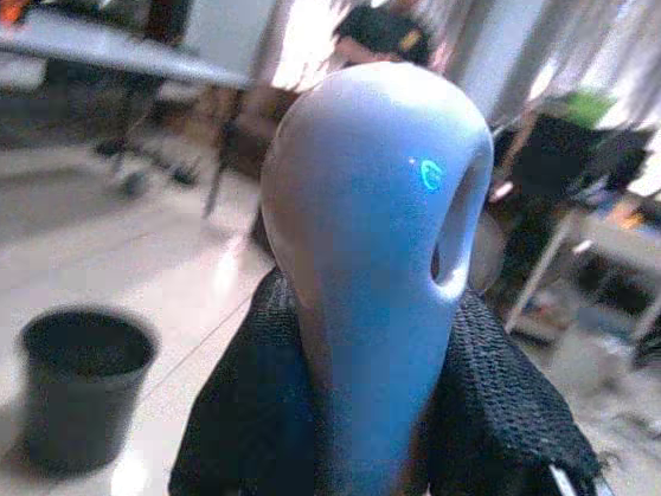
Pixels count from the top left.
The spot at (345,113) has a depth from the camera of 6 centimetres.
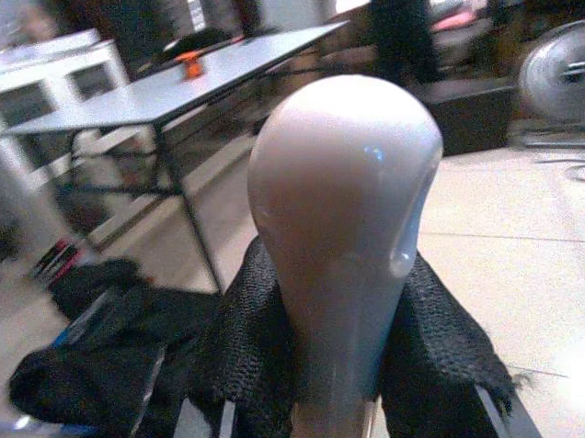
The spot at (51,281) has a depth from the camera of 102 centimetres.
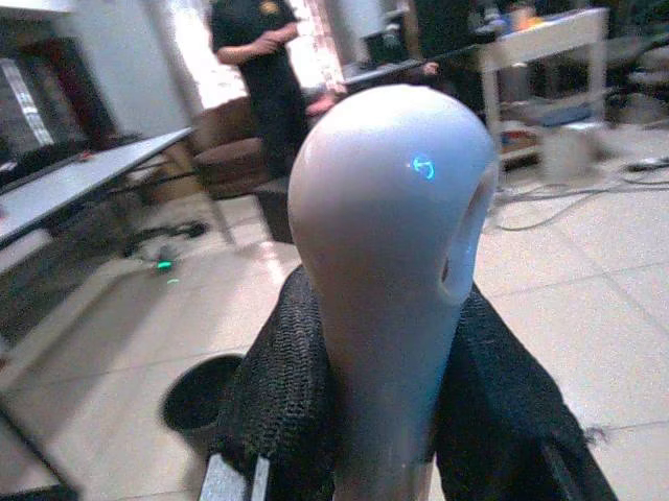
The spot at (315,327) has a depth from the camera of 7 centimetres.
